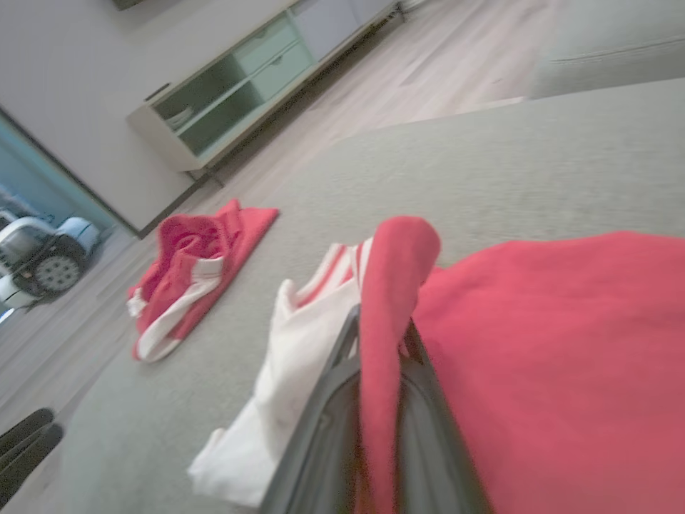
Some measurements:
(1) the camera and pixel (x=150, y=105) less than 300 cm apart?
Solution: Yep.
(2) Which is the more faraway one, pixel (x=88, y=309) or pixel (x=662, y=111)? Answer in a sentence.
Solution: Comparing pixel (x=662, y=111) and pixel (x=88, y=309), the more distant object is pixel (x=88, y=309).
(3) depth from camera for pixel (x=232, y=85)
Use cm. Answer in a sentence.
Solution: Pixel (x=232, y=85) sits 205 cm from the camera.
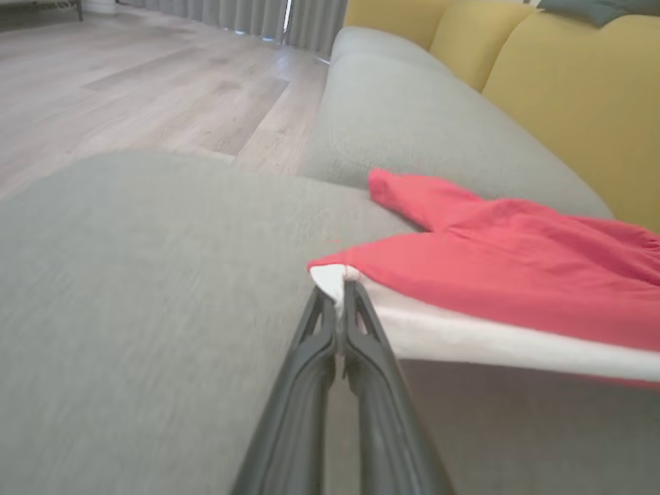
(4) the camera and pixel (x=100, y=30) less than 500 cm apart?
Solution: Yep.
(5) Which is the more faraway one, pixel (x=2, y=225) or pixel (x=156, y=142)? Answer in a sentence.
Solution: Comparing pixel (x=156, y=142) and pixel (x=2, y=225), the more distant object is pixel (x=156, y=142).
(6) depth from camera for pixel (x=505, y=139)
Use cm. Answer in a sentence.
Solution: Pixel (x=505, y=139) sits 68 cm from the camera.
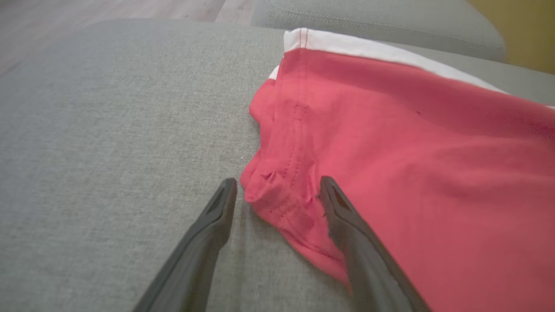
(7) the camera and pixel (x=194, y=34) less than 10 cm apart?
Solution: Nope.
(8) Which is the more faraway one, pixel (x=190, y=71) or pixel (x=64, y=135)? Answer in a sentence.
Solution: Comparing pixel (x=64, y=135) and pixel (x=190, y=71), the more distant object is pixel (x=190, y=71).
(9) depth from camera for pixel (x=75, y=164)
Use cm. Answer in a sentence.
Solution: Pixel (x=75, y=164) sits 12 cm from the camera.
